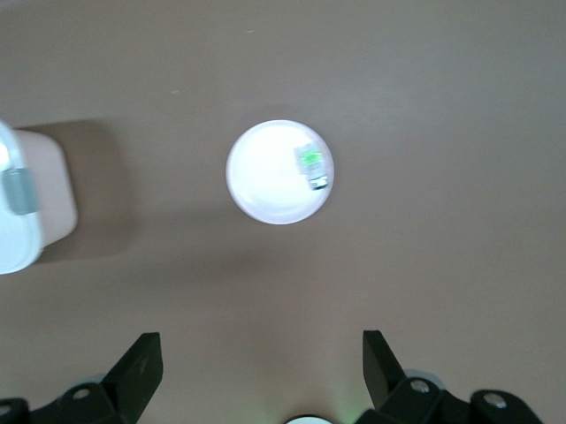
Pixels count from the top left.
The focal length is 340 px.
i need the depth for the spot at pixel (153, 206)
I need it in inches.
Around 25.3 inches

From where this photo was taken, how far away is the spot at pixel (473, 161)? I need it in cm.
Around 61.1 centimetres

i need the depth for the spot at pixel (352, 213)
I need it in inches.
Around 25.0 inches

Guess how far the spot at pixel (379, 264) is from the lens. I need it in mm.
Around 651 millimetres

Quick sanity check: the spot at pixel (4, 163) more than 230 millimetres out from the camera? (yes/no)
Yes

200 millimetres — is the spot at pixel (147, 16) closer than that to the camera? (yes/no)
No

